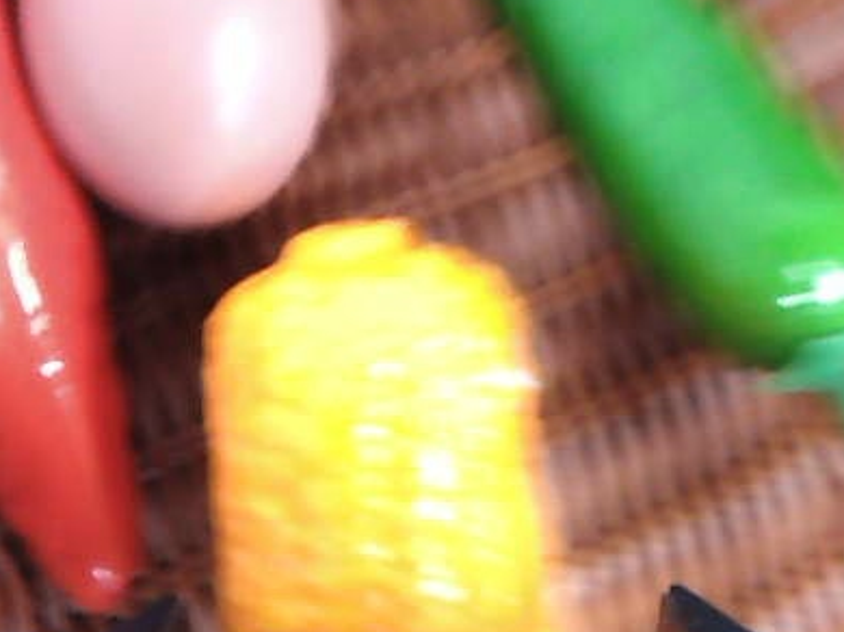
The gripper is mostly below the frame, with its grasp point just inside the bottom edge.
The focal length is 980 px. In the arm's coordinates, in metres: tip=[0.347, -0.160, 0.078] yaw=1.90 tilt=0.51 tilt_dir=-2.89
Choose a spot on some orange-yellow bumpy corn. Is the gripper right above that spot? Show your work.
Orange-yellow bumpy corn: at (392, 578)
Where the gripper would land: (435, 618)
Error right in the image ≈ -0.006 m
Error up in the image ≈ 0.005 m
Image right, in the arm's axes = (cos(yaw), sin(yaw)) = (cos(1.90), sin(1.90)) = (-0.323, 0.946)
Image up, in the arm's axes = (-sin(yaw), cos(yaw)) = (-0.946, -0.323)
Move = error right × image right + error up × image up = -0.006 × (-0.323, 0.946) + 0.005 × (-0.946, -0.323) = (-0.003, -0.007) m
Target = tip + move = (0.347, -0.160) + (-0.003, -0.007) = (0.344, -0.167) m
Length of the move = √((-0.003)² + (-0.007)²) = 0.008 m
Lined up (within 0.02 m)? 0.008 < 0.02, so yes
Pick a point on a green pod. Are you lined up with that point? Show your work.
Green pod: at (693, 146)
Where the gripper would land: (435, 618)
Error right in the image ≈ 0.038 m
Error up in the image ≈ 0.065 m
Image right, in the arm's axes = (cos(yaw), sin(yaw)) = (cos(1.90), sin(1.90)) = (-0.323, 0.946)
Image up, in the arm's axes = (-sin(yaw), cos(yaw)) = (-0.946, -0.323)
Move = error right × image right + error up × image up = 0.038 × (-0.323, 0.946) + 0.065 × (-0.946, -0.323) = (-0.074, 0.015) m
Target = tip + move = (0.347, -0.160) + (-0.074, 0.015) = (0.273, -0.145) m
Length of the move = √((-0.074)² + 0.015²) = 0.076 m
Lined up (within 0.02 m)? 0.076 ≥ 0.02, so no
